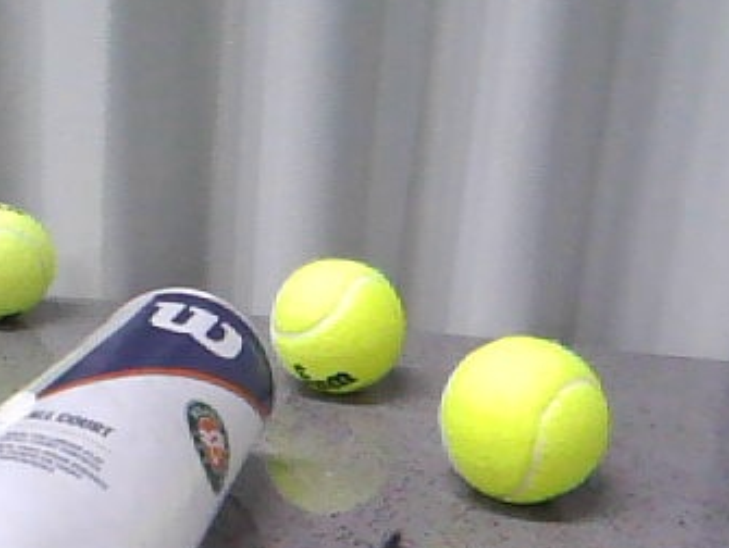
Along the viewing direction, how far away is point (571, 88)? -> The depth is 65.7 centimeters.
Checking: how far is point (686, 233) from my camera right now? -> I'd estimate 67.7 centimeters.
between point (186, 349) and point (638, 238) which is further from camera -> I'd go with point (638, 238).
